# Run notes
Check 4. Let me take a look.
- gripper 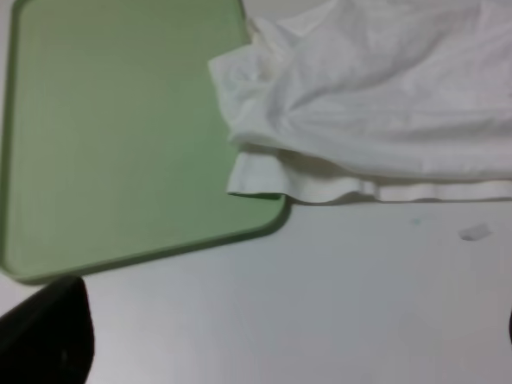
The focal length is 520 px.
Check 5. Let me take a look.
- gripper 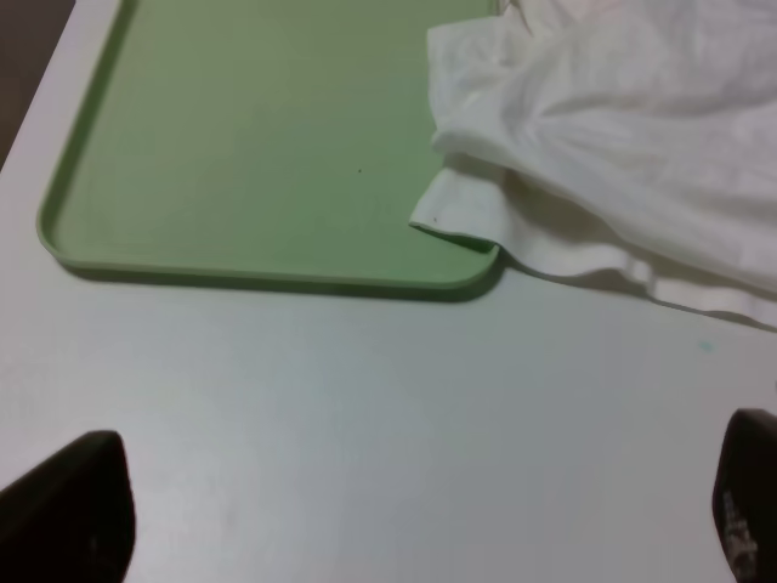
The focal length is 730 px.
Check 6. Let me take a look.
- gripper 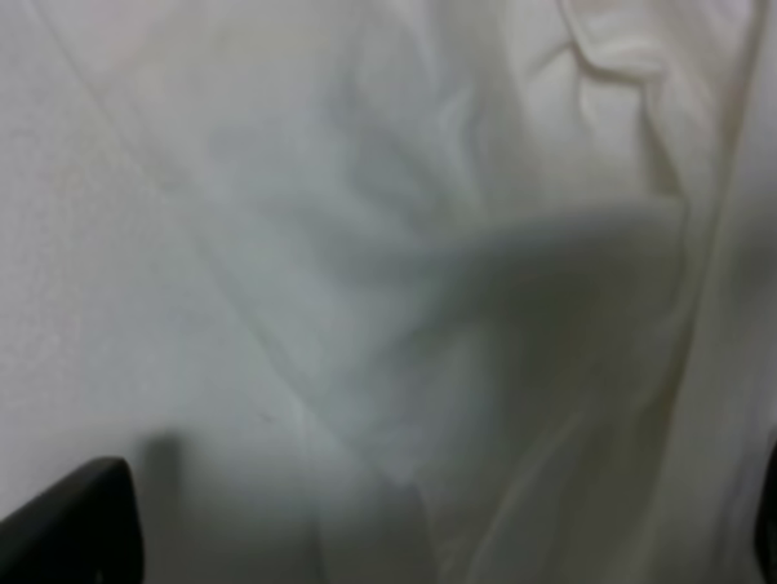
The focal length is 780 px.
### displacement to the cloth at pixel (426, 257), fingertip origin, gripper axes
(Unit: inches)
left 0.1; up 1.2; forward 1.2

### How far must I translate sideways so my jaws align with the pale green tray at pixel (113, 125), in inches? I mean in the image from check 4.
left 6.5

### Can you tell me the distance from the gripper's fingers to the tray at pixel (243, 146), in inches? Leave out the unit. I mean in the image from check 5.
14.2

